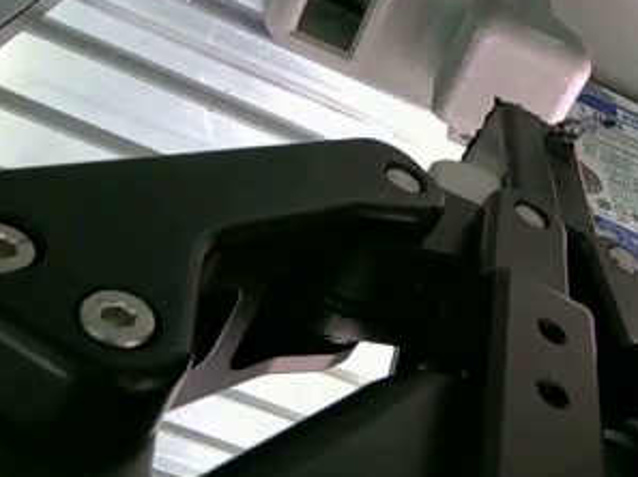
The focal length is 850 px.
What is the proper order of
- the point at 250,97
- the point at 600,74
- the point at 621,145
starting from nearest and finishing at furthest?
the point at 621,145, the point at 600,74, the point at 250,97

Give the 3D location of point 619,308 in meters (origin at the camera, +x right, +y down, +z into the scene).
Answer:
(0.040, 0.009, 0.108)

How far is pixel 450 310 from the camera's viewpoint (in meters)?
0.109

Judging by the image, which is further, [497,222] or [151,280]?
[497,222]

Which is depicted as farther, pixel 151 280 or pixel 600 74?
pixel 600 74

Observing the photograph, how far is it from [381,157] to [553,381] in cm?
4.4

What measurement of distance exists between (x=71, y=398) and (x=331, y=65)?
11.18 inches

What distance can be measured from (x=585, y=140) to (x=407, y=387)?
205 millimetres

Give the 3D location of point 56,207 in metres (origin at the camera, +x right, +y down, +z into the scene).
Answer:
(-0.025, -0.003, 0.087)

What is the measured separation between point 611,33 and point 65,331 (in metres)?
0.285

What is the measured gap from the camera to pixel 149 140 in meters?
0.381

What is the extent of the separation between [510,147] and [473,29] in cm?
4.8

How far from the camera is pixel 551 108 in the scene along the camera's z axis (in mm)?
186

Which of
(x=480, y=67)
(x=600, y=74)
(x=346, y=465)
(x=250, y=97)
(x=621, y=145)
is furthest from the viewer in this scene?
(x=250, y=97)

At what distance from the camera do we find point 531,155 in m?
0.143

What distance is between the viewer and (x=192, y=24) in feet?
1.137

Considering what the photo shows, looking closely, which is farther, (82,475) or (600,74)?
(600,74)

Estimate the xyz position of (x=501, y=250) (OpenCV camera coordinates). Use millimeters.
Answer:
(23, 2, 105)

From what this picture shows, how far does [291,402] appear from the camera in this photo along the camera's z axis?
0.456 metres

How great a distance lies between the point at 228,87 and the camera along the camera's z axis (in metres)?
0.359

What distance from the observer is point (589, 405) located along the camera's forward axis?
82 millimetres

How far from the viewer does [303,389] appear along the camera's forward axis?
1.477 feet
